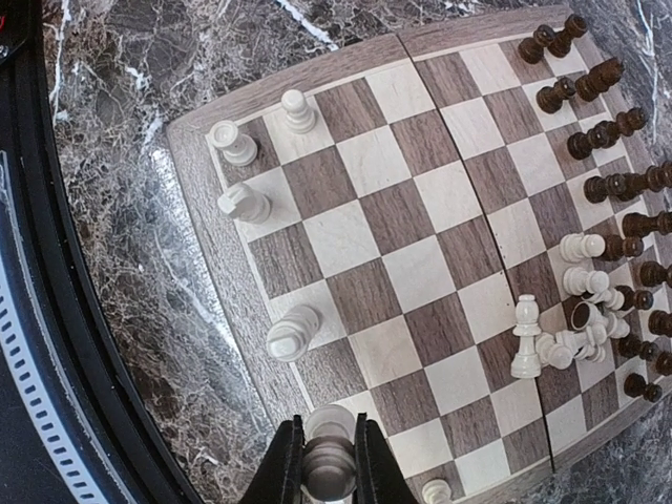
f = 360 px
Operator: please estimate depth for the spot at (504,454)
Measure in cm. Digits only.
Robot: 16.8
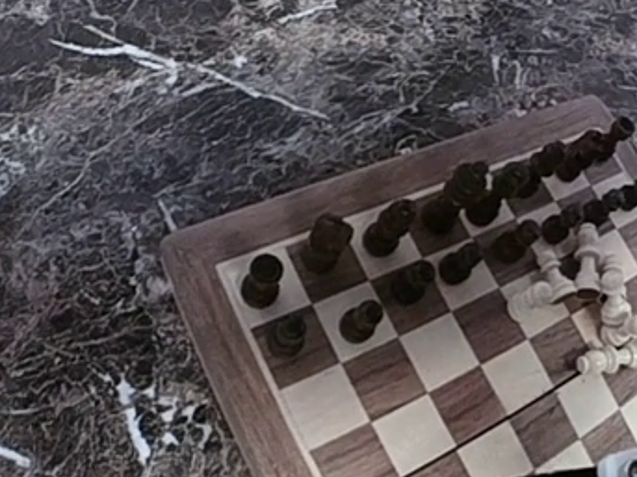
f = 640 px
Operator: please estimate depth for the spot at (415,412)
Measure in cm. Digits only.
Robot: 27.9
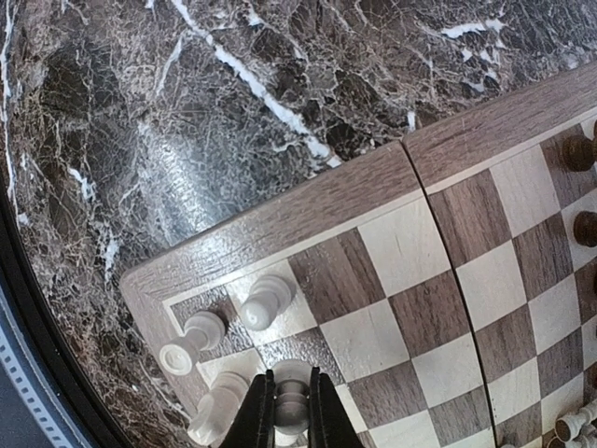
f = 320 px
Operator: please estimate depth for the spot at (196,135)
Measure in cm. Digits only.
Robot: 15.1
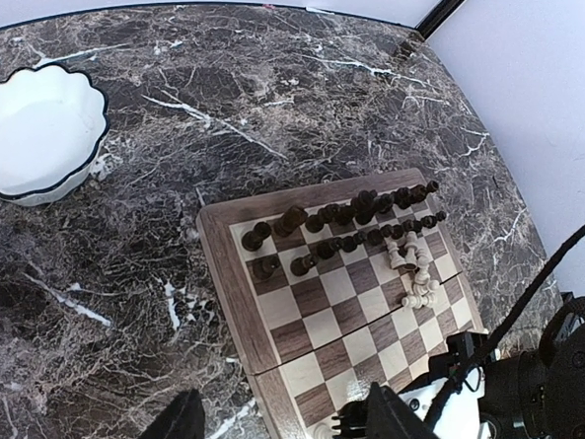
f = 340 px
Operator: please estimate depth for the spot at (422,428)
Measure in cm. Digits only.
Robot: 6.4
